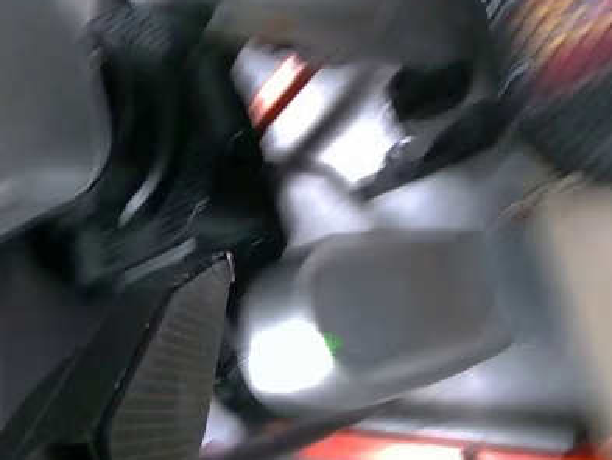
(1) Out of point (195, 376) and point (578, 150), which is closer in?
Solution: point (195, 376)
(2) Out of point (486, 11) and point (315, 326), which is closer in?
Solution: point (486, 11)
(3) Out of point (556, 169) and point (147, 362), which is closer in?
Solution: point (147, 362)
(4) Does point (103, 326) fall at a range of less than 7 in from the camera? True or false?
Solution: true
